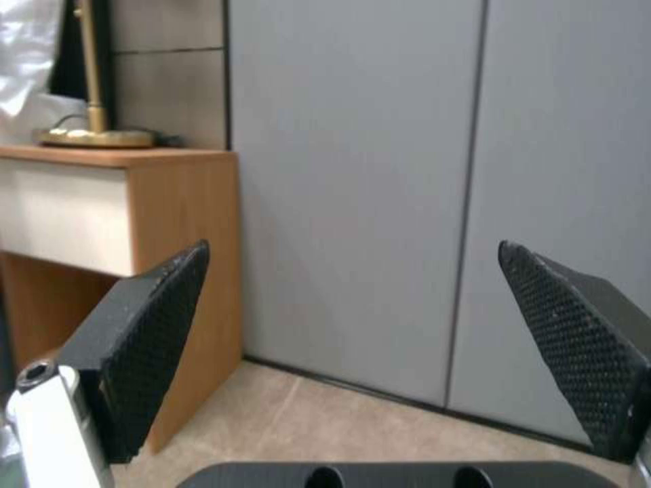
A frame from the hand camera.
Input: I'd like the distance from the camera to point (302, 213).
[a] 1810 millimetres
[b] 845 millimetres
Output: [b]
Input: I'd like the distance from the camera to point (122, 143).
[a] 728 millimetres
[b] 166 millimetres
[c] 348 millimetres
Output: [a]
Input: Say the depth of point (116, 181).
[a] 312 millimetres
[b] 556 millimetres
[c] 991 millimetres
[d] 1766 millimetres
Output: [b]
Input: Tell me whether point (192, 128) is closer to the camera than point (384, 88).
[a] No
[b] Yes
Output: [a]
Input: What is the direct line distance between point (384, 88) and point (192, 128)?
[a] 2380 millimetres
[b] 1116 millimetres
[c] 523 millimetres
Output: [c]
Input: Tell me the distance from the viewpoint to point (339, 67).
[a] 728 millimetres
[b] 377 millimetres
Output: [a]
Input: Checking: how far is point (466, 47) from my camera right now?
[a] 930 millimetres
[b] 635 millimetres
[c] 434 millimetres
[d] 297 millimetres
Output: [b]
